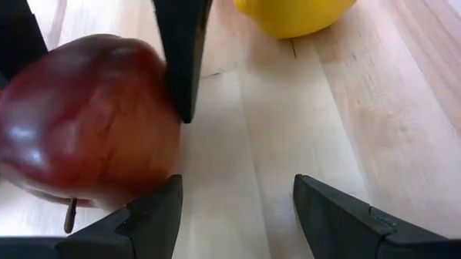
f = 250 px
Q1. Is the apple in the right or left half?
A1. left

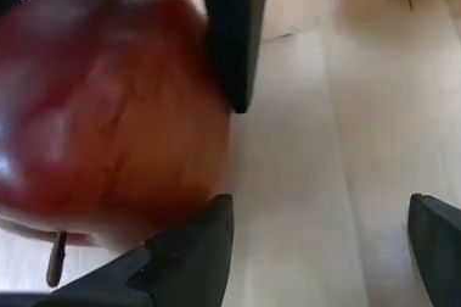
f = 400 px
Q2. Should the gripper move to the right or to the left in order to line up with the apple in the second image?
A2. left

